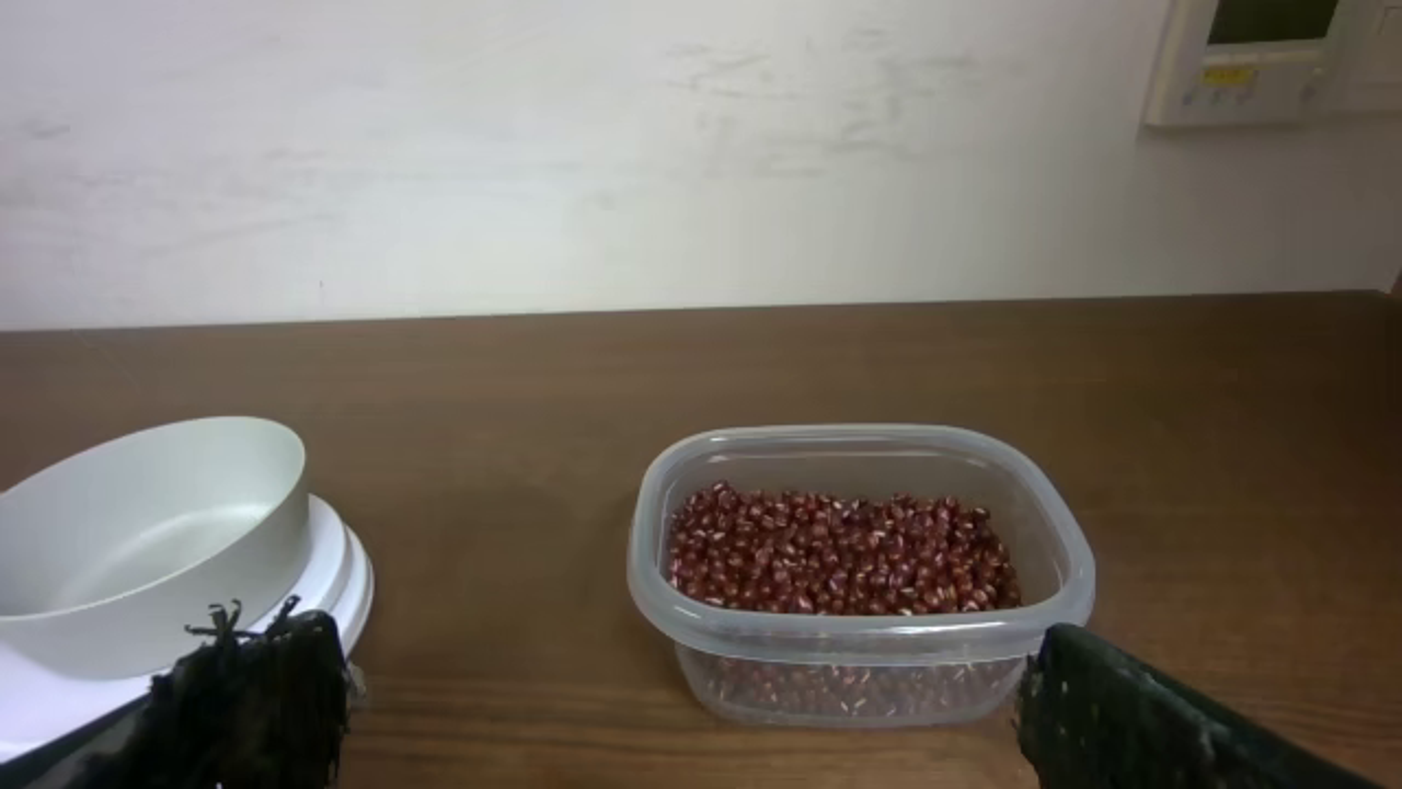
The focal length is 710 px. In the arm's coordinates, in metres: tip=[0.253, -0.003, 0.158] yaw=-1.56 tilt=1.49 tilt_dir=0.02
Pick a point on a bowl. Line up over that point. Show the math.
Bowl: pixel (844, 671)
Where the gripper would land: below the picture
Offset right in the picture ~ 0.042 m
Offset up in the picture ~ 0.092 m
Picture right, in the arm's axes = (cos(yaw), sin(yaw)) = (cos(-1.56), sin(-1.56)) = (0.011, -1.000)
Picture up, in the arm's axes = (-sin(yaw), cos(yaw)) = (1.000, 0.011)
Move = offset right * picture right + offset up * picture up = 0.042 * (0.011, -1.000) + 0.092 * (1.000, 0.011) = (0.092, -0.041) m
New position = tip + move = (0.253, -0.003) + (0.092, -0.041) = (0.345, -0.044) m
Length of the move = sqrt(0.092**2 + (-0.041)**2) = 0.101 m
Lined up before moving (within 0.02 m)? 0.101 >= 0.02, so no
